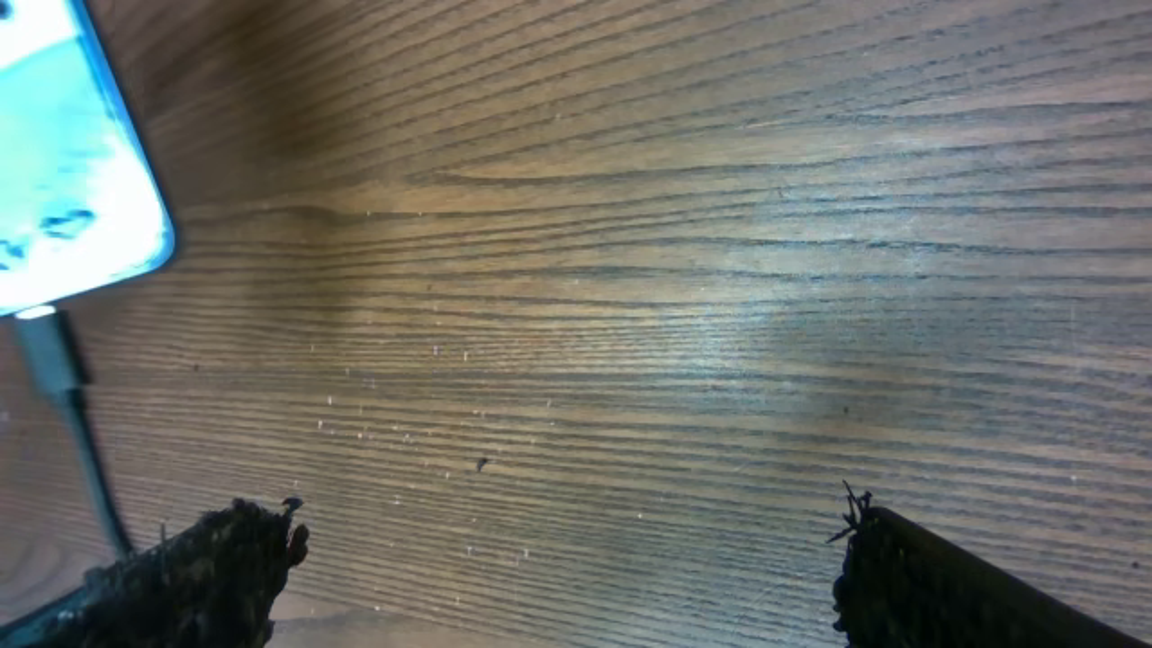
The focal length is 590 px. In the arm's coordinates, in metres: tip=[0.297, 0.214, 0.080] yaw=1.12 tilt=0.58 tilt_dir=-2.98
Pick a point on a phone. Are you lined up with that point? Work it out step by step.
Phone: pixel (85, 224)
Going straight down, the gripper lands at: (676, 445)
Offset right in the picture ≈ -0.128 m
Offset up in the picture ≈ 0.059 m
Picture right, in the arm's axes = (cos(yaw), sin(yaw)) = (cos(1.12), sin(1.12)) = (0.436, 0.900)
Picture up, in the arm's axes = (-sin(yaw), cos(yaw)) = (-0.900, 0.436)
Move = offset right · picture right + offset up · picture up = -0.128 · (0.436, 0.900) + 0.059 · (-0.900, 0.436) = (-0.109, -0.089) m
Target = tip + move = (0.297, 0.214) + (-0.109, -0.089) = (0.188, 0.125) m
Length of the move = √((-0.109)² + (-0.089)²) = 0.141 m
Lined up (within 0.02 m)? 0.141 ≥ 0.02, so no
